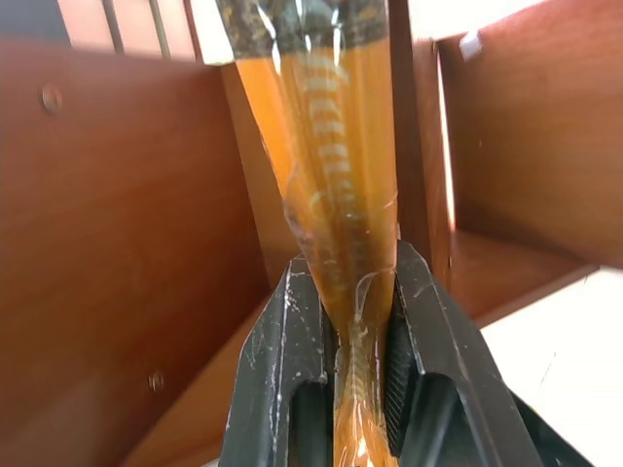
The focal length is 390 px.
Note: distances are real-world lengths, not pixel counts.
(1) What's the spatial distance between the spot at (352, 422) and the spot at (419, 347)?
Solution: 29 mm
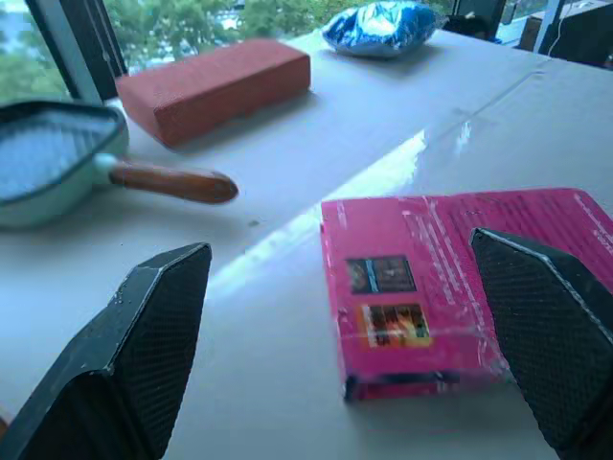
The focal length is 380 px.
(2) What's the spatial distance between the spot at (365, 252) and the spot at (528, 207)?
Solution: 107 mm
